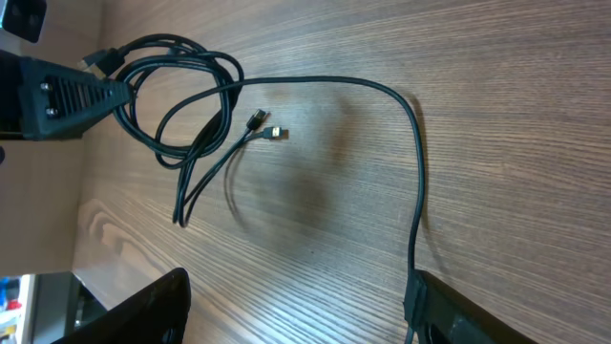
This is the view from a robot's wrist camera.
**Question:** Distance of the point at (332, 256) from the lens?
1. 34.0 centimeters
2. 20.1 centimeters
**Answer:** 1.

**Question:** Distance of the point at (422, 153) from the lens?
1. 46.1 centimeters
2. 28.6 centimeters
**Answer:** 2.

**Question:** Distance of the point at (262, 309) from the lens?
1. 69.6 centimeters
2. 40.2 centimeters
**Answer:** 2.

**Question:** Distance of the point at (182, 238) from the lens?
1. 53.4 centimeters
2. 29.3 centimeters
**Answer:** 1.

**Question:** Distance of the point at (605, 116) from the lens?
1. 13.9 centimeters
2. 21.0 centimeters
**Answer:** 2.

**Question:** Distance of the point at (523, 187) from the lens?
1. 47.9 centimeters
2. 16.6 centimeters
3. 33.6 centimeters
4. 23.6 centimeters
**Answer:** 4.

